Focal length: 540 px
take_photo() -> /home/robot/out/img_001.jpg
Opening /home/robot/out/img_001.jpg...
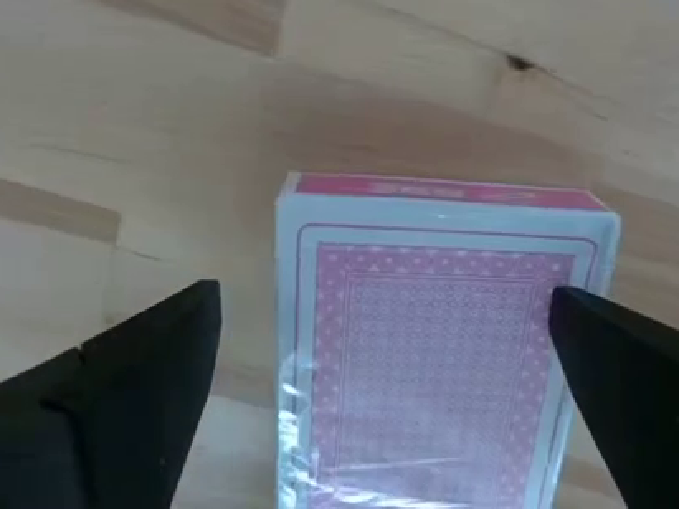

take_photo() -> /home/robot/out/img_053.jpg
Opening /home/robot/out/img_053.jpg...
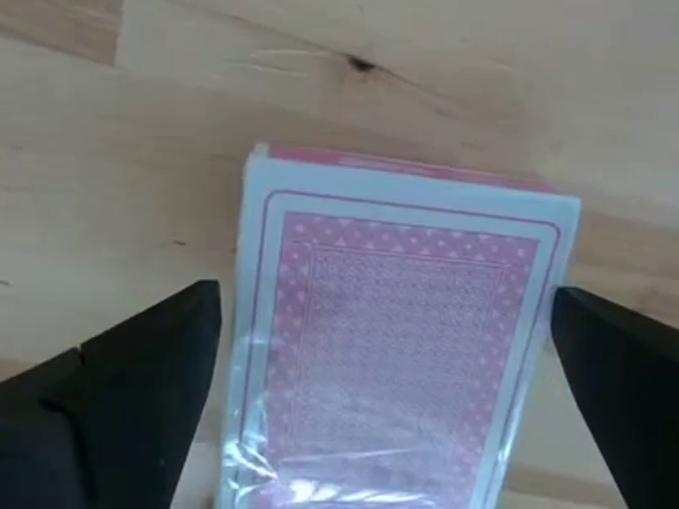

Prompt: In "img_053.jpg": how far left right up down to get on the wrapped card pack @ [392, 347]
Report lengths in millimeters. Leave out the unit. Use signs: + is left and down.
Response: 0, 9

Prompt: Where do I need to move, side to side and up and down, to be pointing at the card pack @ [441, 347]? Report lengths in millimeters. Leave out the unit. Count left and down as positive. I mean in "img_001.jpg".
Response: -10, 8

